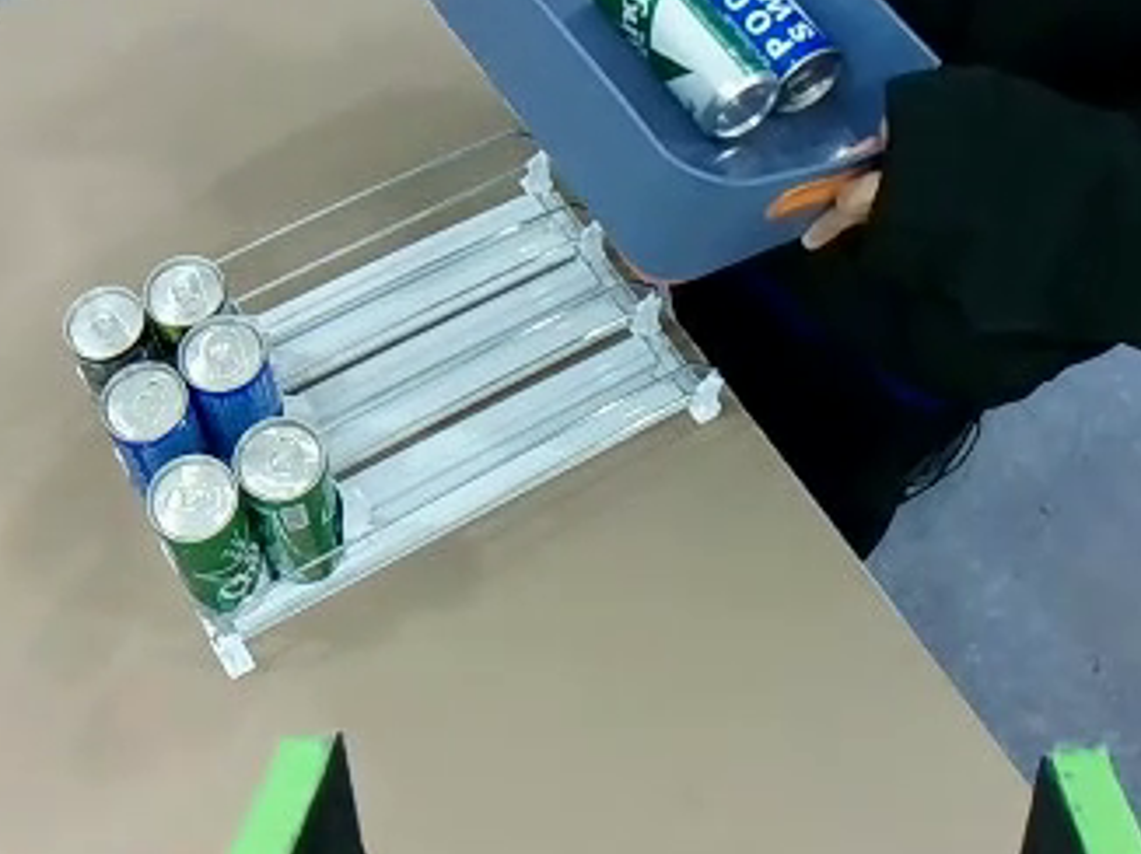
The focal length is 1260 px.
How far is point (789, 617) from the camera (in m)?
0.82
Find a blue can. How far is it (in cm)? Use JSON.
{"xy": [155, 428], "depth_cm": 67.0}
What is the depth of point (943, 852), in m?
0.76
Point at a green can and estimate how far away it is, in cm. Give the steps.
Position in the image: (295, 505)
Endpoints: (255, 513), (334, 485)
Span in pixels = √((334 - 255)² + (513 - 485)²) = 84 px
Physical span ≈ 4.7 cm
Distance = focal length × physical span / span in pixels = 1260 × 4.7 / 84 = 70.5 cm
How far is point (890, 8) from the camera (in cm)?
72.4
